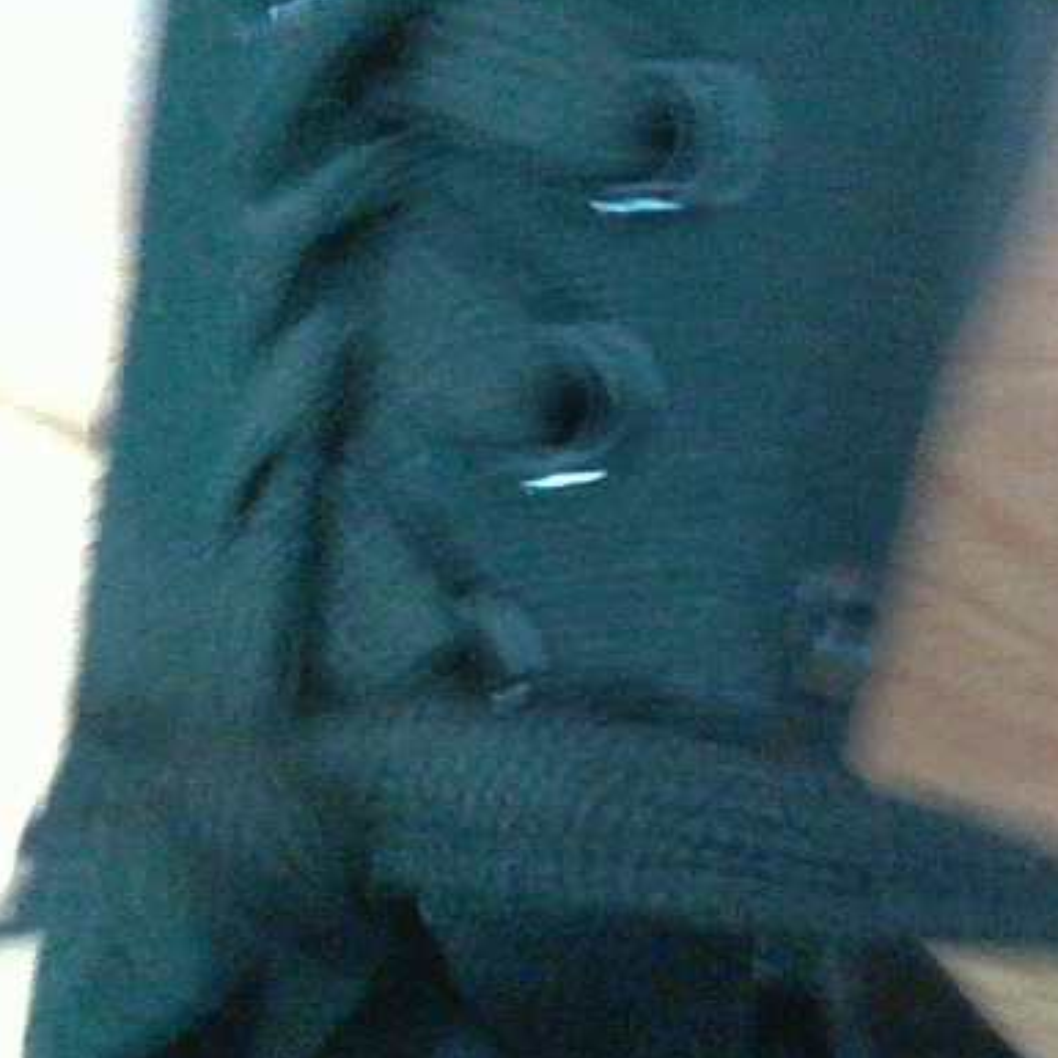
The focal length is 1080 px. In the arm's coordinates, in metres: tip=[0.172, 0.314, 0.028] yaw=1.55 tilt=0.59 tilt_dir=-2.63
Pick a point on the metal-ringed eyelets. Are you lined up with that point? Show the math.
Metal-ringed eyelets: at (572, 402)
Going straight down, the gripper lands at: (664, 877)
Offset right in the image ~ -0.012 m
Offset up in the image ~ 0.044 m
Image right, in the arm's axes = (cos(yaw), sin(yaw)) = (cos(1.55), sin(1.55)) = (0.021, 1.000)
Image up, in the arm's axes = (-sin(yaw), cos(yaw)) = (-1.000, 0.021)
Move = offset right * image right + offset up * image up = -0.012 * (0.021, 1.000) + 0.044 * (-1.000, 0.021) = (-0.044, -0.011) m
Target = tip + move = (0.172, 0.314) + (-0.044, -0.011) = (0.128, 0.303) m
Length of the move = sqrt((-0.044)**2 + (-0.011)**2) = 0.045 m
Lined up (within 0.02 m)? 0.045 >= 0.02, so no
